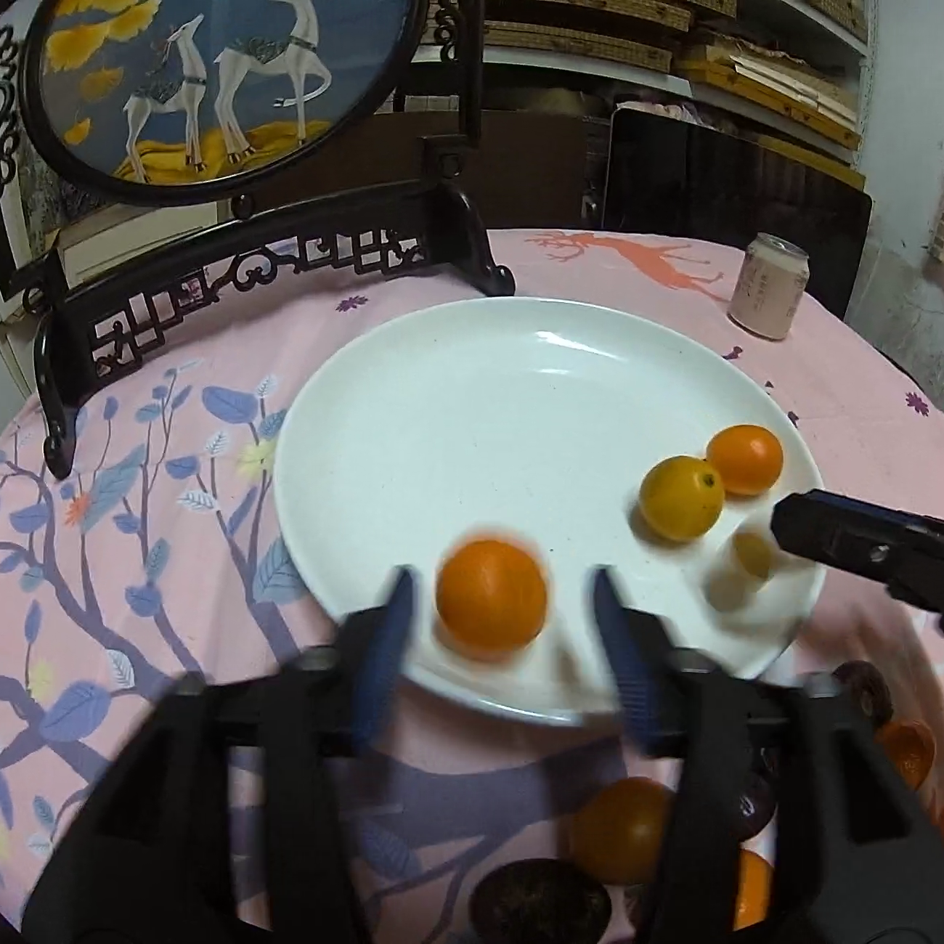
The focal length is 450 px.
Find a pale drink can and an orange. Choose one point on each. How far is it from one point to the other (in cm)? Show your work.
Pale drink can: at (769, 294), depth ~ 32.8 cm
Orange: at (491, 599), depth ~ 12.1 cm
Difference across the image ~ 30.7 cm
Depth difference = 32.8 - 12.1 = 20.7 cm
Straight-line distance = sqrt(difference across the image**2 + depth difference**2) = sqrt(30.7**2 + 20.7**2) = 37.0 cm
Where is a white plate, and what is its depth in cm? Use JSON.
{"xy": [501, 407], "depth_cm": 24.6}
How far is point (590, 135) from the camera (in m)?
0.852
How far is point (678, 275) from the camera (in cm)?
43.6
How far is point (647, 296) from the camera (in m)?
0.385
